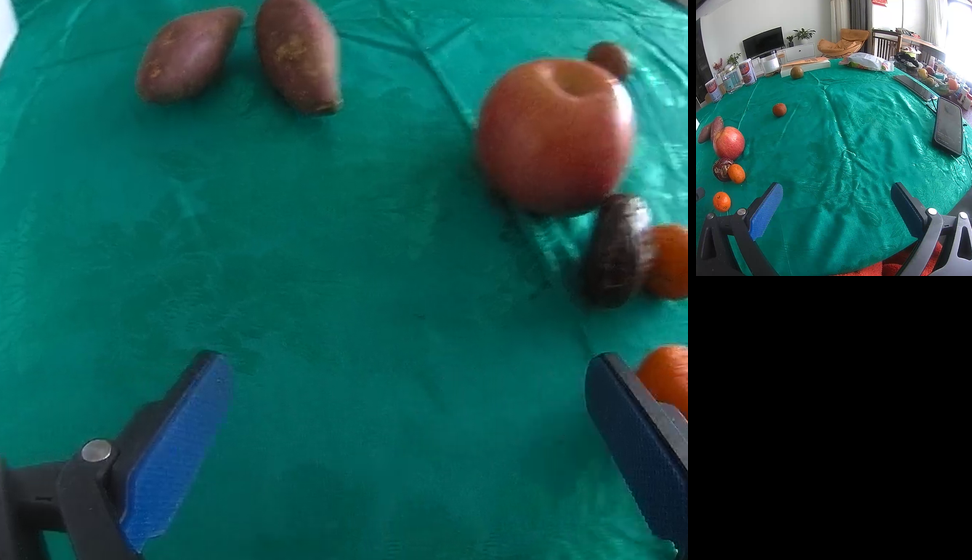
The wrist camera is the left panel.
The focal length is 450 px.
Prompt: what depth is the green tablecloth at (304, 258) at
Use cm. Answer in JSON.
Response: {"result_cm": 16.1}

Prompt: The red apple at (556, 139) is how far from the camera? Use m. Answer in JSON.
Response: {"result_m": 0.139}

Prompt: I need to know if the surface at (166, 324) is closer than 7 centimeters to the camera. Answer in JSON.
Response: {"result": false}

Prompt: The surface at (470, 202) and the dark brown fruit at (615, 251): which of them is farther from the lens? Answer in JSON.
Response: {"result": "surface at (470, 202)"}

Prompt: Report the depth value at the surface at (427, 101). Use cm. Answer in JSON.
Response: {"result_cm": 21.2}

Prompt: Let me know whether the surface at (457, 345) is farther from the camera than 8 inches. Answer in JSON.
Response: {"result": false}

